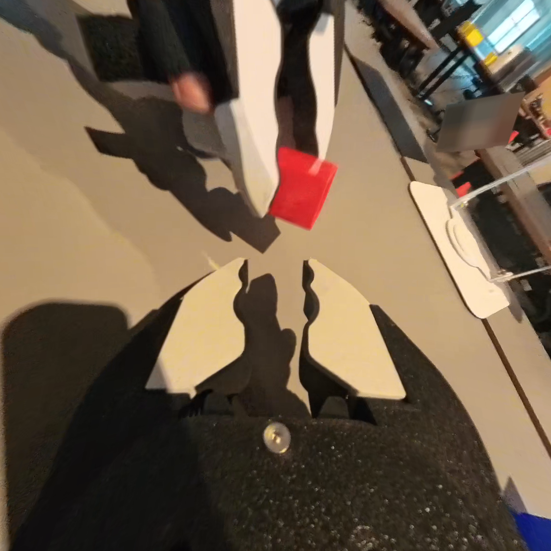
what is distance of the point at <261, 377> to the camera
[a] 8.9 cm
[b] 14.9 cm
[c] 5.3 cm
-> b
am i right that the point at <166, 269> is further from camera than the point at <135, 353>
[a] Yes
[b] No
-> a
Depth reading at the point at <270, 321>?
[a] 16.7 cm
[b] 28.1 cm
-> a
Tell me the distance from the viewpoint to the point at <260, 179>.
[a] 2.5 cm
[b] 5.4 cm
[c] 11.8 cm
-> c
